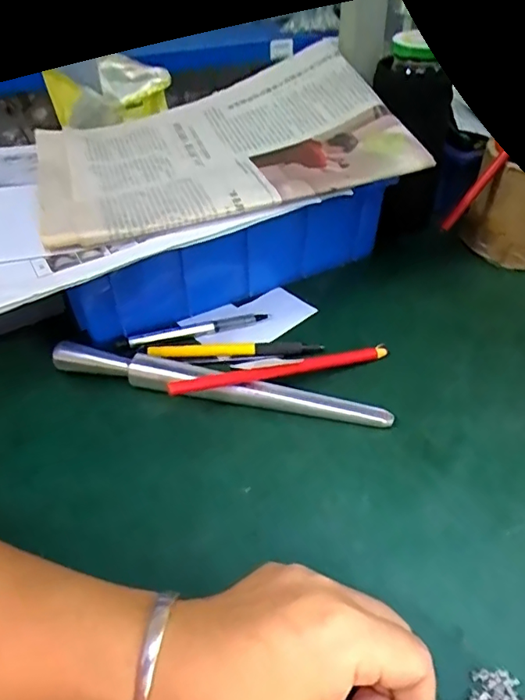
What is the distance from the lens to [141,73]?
120.1 cm

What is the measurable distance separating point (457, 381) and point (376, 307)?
9.3cm

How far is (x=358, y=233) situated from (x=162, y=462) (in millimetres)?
258

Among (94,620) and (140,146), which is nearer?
(94,620)

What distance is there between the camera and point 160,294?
1.300 feet

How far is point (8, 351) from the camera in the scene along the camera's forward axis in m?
0.429

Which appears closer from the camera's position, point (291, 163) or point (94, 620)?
point (94, 620)

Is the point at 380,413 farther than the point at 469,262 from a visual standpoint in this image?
No

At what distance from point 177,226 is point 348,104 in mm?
181

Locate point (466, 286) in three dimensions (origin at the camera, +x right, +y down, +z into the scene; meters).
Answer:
(0.174, -0.055, 0.453)

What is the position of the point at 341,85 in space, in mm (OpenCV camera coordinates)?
(63, -213, 426)

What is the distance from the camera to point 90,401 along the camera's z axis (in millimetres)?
380

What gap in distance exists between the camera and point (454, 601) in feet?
0.884

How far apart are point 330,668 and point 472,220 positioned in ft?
1.300

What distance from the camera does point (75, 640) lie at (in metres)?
0.207

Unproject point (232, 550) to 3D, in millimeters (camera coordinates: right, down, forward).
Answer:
(-17, 111, 293)

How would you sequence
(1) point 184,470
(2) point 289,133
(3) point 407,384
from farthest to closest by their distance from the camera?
(2) point 289,133 → (3) point 407,384 → (1) point 184,470

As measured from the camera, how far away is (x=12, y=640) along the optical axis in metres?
0.205

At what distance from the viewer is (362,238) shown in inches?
18.33

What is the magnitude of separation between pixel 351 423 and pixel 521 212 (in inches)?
9.67

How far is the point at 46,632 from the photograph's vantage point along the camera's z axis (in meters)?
0.208

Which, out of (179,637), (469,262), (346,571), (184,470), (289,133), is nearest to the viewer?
(179,637)

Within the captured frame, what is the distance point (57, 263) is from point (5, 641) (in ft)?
0.740
